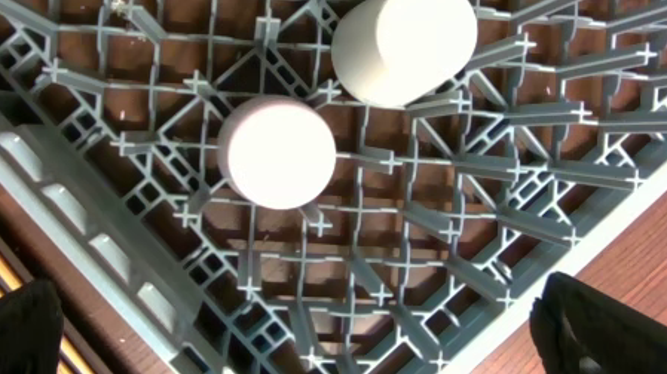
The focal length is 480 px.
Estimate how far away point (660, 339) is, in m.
0.066
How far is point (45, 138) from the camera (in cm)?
31.0
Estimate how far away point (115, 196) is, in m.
0.334
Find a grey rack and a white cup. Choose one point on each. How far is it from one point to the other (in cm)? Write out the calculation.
Grey rack: at (493, 135), depth ≈ 35.5 cm
White cup: at (404, 36), depth ≈ 25.7 cm
Offset in the image plane ≈ 10.3 cm
Depth offset = 35.5 − 25.7 = 9.8 cm
Distance = √(offset in the image plane² + depth offset²) = √(10.3² + 9.8²) = 14.2 cm
